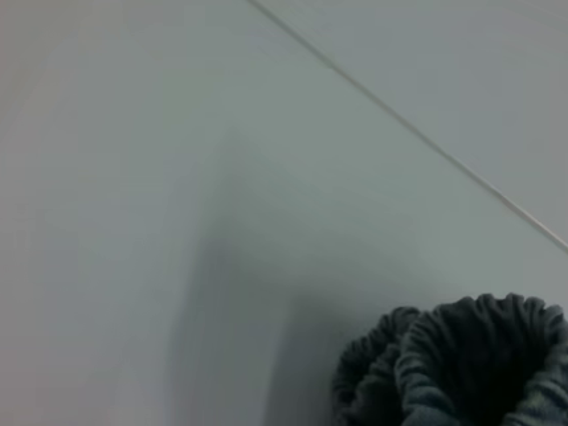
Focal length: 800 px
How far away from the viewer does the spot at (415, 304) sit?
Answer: 0.282 m
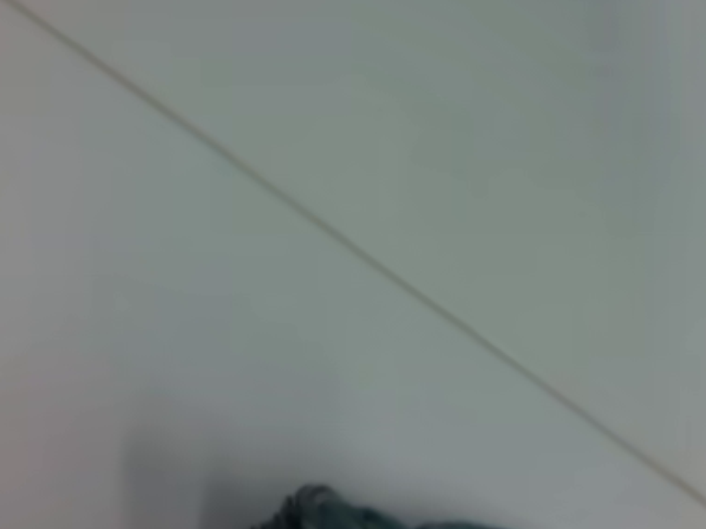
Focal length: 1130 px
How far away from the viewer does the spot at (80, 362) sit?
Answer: 0.268 m
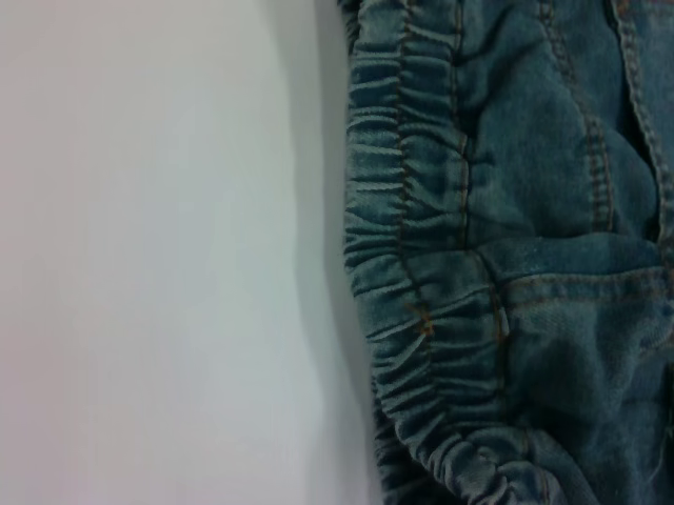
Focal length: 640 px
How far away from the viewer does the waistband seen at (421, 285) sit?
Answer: 0.210 m
